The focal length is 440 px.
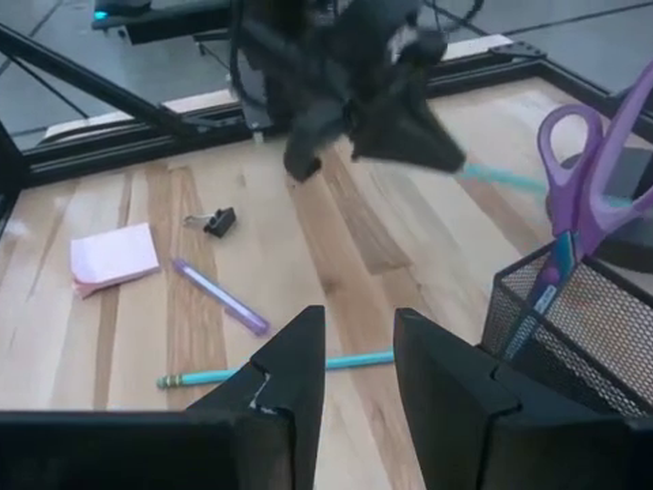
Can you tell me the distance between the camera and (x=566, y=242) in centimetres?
24.6

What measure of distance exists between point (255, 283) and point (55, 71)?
33.7 centimetres

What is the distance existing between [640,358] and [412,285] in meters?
0.170

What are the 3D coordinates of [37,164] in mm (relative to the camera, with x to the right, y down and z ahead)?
(-370, -104, 553)

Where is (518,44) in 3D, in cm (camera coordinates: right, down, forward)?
(29.7, -31.0, 68.2)

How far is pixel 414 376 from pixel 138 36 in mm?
1013

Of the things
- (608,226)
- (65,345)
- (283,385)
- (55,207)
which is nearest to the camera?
(283,385)

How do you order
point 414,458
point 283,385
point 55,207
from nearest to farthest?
point 283,385 → point 414,458 → point 55,207

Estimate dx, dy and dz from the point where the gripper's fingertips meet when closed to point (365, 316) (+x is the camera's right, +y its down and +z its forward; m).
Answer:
(0.022, 0.038, 0.243)

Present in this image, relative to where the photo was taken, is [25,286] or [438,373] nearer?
[438,373]

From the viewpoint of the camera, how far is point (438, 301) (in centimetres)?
35.6

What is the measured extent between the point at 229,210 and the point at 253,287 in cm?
10.4

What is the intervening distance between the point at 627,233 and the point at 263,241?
1.029ft

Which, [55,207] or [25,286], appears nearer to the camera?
[25,286]

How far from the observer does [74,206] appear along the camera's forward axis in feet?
1.654

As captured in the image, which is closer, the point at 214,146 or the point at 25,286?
the point at 25,286

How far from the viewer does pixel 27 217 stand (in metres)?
0.496

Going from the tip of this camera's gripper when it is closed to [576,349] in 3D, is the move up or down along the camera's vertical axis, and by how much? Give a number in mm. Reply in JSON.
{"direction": "down", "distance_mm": 37}

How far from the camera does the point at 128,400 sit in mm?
314

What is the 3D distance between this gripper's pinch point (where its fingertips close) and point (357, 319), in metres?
0.246

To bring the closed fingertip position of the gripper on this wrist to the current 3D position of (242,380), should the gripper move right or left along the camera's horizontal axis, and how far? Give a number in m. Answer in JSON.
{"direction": "left", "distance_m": 0.021}

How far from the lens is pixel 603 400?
23.7 cm

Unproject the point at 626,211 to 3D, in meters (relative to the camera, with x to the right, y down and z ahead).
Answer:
(0.158, -0.018, 0.233)

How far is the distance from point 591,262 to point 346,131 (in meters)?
0.177

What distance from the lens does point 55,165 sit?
54.6cm

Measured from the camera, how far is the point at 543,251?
252mm

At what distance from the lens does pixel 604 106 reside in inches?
21.31
